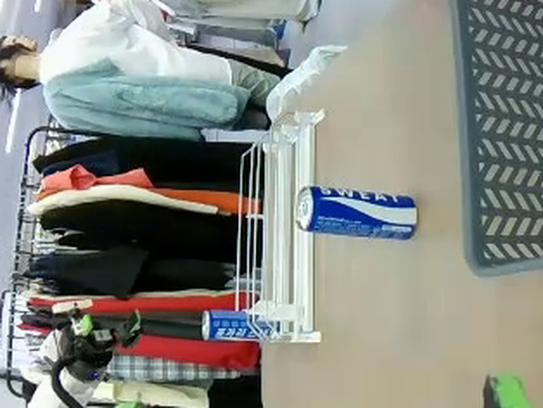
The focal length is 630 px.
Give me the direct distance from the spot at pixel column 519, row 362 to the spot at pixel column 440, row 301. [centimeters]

12.4cm.

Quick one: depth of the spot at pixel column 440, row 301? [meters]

0.722m.

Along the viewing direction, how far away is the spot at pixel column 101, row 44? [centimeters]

170.4cm.

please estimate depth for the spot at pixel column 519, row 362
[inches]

25.2in.

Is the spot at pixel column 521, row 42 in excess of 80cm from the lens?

No.

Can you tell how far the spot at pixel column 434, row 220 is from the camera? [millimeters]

724mm.

